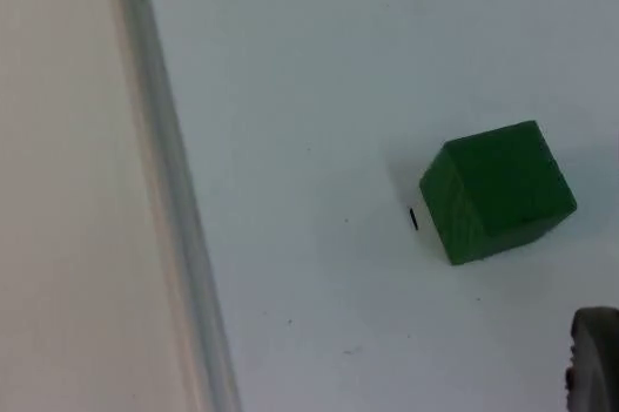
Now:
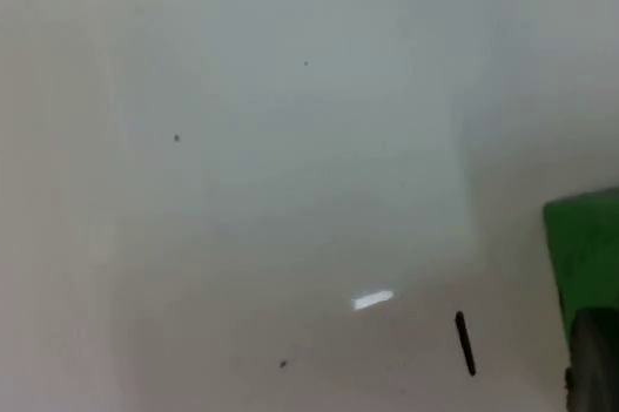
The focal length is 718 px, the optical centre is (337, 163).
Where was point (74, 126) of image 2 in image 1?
[268, 150]
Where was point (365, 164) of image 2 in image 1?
[371, 165]
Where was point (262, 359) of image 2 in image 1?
[335, 227]
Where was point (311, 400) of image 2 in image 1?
[354, 243]
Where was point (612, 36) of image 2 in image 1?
[471, 122]
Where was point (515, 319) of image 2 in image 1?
[435, 221]
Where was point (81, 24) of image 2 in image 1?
[270, 119]
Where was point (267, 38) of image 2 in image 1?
[333, 123]
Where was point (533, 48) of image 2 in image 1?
[437, 126]
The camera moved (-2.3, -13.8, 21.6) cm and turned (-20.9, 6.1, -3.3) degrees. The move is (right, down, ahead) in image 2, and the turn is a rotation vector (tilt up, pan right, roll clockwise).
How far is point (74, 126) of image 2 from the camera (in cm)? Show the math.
Same point in image 1: (268, 150)
Lens distortion: small
With the camera's turn undone = (268, 150) rotated by (20.9, -6.1, 3.3) degrees = (189, -136)
Disparity in y = -136 − 126 = -262 px
Pixels from centre = -136 − 163 = -299 px
Depth = (focal length × move down − pixels from centre × move ahead) / disparity = (718 × (-13.8) − (-299) × 21.6) / (-262) = (-9908.4 − (-6458.4)) / (-262) = -3450 / (-262) = 13.2 cm
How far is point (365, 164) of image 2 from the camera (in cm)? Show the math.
Same point in image 1: (371, 165)
Lens distortion: small
With the camera's turn undone = (371, 165) rotated by (20.9, -6.1, 3.3) degrees = (301, -109)
Disparity in y = -109 − 164 = -273 px
Pixels from centre = -109 − 163 = -272 px
Depth = (focal length × move down − pixels from centre × move ahead) / disparity = (718 × (-13.8) − (-272) × 21.6) / (-273) = (-9908.4 − (-5875.2)) / (-273) = -4033.2 / (-273) = 14.8 cm
